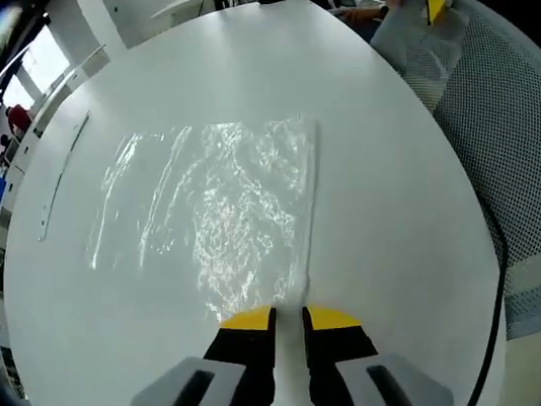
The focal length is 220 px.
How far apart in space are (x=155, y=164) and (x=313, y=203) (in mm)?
165

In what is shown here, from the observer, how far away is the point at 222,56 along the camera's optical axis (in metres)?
0.285

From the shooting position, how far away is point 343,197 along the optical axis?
15.2cm

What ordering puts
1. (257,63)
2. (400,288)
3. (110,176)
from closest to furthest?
(400,288) < (110,176) < (257,63)

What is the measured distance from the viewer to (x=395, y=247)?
13.0 centimetres

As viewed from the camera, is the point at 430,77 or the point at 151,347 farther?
the point at 430,77

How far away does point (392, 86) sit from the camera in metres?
0.198

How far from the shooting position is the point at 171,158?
0.653 ft

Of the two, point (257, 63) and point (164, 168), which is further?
point (257, 63)

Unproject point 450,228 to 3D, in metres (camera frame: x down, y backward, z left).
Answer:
(0.020, -0.125, -0.142)

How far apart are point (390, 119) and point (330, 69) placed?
108mm

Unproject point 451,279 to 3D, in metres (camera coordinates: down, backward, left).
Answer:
(0.058, -0.109, -0.134)

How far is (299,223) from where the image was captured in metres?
0.150

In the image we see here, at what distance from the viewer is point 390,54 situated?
0.229 metres

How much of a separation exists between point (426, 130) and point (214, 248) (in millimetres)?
226

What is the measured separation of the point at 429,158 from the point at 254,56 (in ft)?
0.886

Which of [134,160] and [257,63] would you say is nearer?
[134,160]

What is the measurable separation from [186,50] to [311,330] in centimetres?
49.4

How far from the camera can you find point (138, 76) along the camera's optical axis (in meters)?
0.337

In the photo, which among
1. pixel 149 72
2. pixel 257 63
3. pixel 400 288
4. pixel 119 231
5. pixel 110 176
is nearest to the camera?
pixel 400 288

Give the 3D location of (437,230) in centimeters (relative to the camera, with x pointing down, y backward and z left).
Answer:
(2.1, -12.7, -12.7)

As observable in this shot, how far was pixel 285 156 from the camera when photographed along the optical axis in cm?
17.6

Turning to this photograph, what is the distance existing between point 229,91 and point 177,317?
24.0cm
